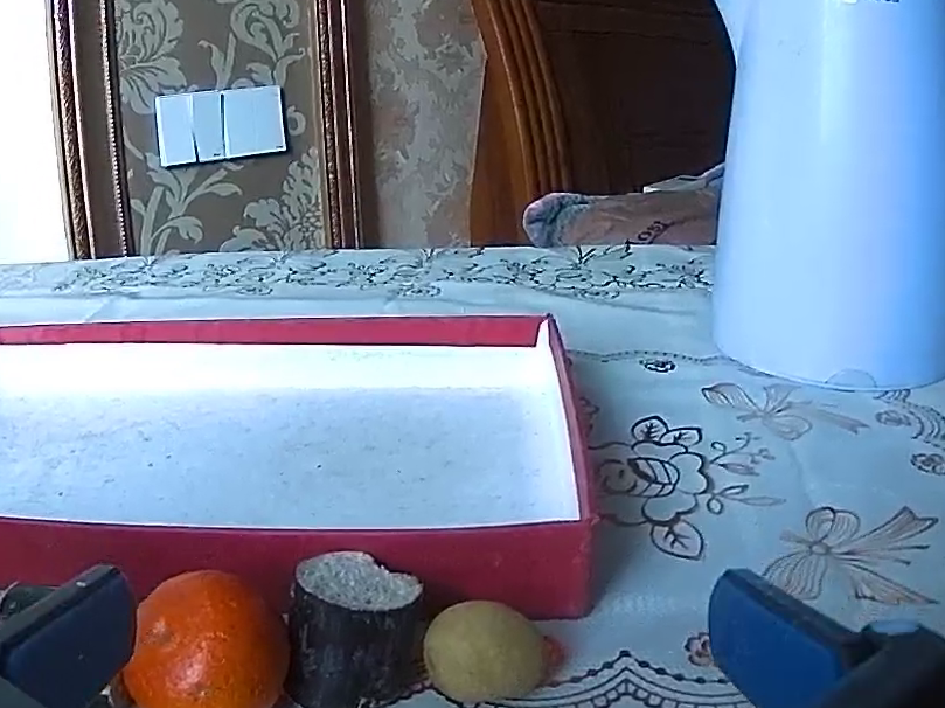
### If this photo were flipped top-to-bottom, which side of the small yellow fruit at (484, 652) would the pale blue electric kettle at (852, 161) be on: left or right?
right

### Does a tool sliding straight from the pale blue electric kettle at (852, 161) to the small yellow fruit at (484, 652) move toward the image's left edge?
yes

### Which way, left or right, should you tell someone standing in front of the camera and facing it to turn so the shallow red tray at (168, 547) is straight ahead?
right

